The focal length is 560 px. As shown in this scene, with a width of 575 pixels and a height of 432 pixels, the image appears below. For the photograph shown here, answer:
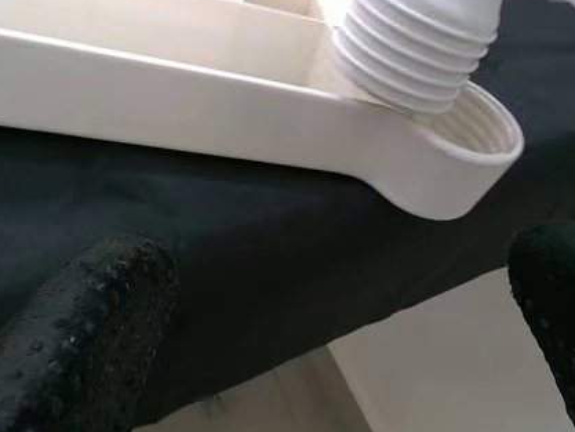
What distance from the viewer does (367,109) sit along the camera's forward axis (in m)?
0.195

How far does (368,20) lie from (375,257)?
0.345 feet

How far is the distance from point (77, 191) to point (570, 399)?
5.81 inches

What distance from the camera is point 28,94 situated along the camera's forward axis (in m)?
0.176

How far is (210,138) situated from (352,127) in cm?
5.0

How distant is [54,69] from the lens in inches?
6.83

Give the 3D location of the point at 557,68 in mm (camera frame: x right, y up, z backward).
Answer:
(175, 95, -355)

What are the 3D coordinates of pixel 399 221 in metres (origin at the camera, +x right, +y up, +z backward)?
(0.047, -0.002, -0.238)

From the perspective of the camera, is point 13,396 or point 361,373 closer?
point 13,396

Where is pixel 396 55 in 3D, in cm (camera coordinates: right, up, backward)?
(3.5, 5.2, -17.9)

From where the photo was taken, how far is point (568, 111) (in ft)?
1.042

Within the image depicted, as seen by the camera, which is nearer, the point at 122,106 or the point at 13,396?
the point at 13,396

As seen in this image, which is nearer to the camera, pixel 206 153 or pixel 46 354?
pixel 46 354

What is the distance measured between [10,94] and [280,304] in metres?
0.122

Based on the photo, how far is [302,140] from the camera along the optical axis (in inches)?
7.94

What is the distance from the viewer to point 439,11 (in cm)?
16.9

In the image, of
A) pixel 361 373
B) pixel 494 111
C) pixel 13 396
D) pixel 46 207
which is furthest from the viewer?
pixel 361 373

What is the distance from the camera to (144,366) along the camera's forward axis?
3.43 inches

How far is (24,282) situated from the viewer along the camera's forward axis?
156 millimetres

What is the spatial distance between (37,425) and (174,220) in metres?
0.130

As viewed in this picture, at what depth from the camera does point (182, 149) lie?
201mm

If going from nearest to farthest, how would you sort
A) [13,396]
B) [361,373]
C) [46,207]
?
1. [13,396]
2. [46,207]
3. [361,373]

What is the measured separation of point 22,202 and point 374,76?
0.116 meters
